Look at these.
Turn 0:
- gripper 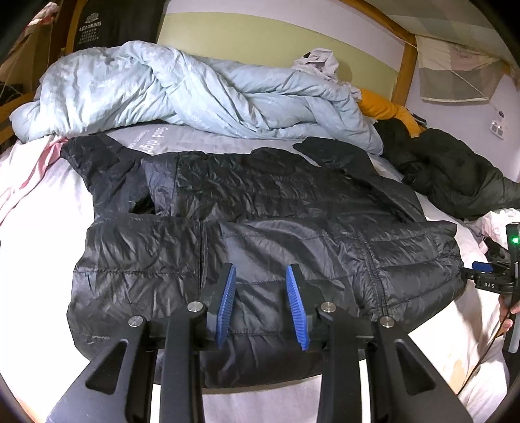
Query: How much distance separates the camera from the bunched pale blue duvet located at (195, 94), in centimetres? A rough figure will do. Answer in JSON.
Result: {"value_cm": 50}
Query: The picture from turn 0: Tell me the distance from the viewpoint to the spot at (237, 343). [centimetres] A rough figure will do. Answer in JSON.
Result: {"value_cm": 12}
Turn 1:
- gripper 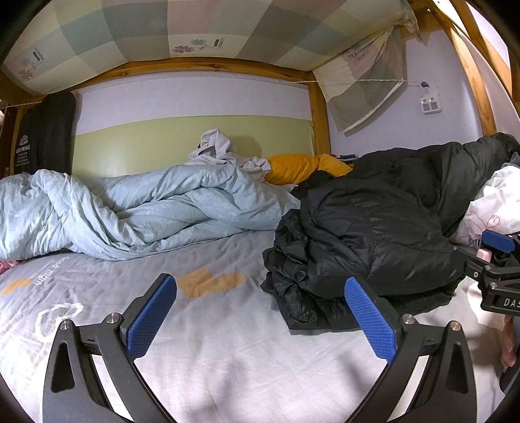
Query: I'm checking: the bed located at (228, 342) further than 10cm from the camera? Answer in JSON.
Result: {"value": true}
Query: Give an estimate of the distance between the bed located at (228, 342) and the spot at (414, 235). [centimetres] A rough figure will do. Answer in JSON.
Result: {"value_cm": 26}
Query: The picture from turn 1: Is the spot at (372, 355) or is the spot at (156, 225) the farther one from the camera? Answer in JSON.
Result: {"value": "spot at (156, 225)"}
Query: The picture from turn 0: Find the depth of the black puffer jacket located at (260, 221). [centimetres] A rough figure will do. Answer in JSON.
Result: {"value_cm": 22}
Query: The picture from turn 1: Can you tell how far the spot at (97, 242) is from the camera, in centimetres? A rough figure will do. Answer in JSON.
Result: {"value_cm": 42}
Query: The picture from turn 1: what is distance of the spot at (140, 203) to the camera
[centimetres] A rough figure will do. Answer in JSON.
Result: {"value_cm": 58}
